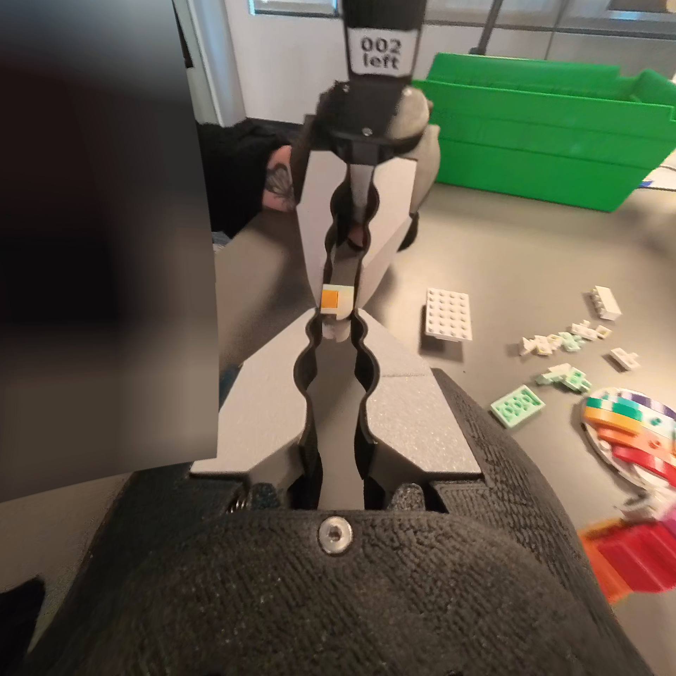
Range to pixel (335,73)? around 2.4 meters
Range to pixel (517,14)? around 1.9 meters
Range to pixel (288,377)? around 0.1 meters
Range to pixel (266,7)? around 2.2 meters
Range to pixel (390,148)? around 0.2 meters
